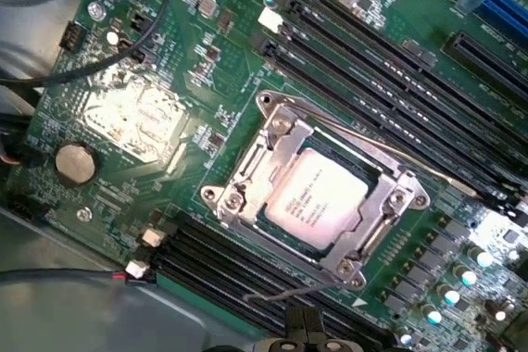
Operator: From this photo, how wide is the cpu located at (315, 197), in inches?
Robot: Close to 1.7 inches.
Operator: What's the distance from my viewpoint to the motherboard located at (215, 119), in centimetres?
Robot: Roughly 18.0 centimetres.
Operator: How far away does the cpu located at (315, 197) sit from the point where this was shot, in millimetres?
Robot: Roughly 181 millimetres.
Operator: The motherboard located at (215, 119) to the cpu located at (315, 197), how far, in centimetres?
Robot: Just about 6.3 centimetres.
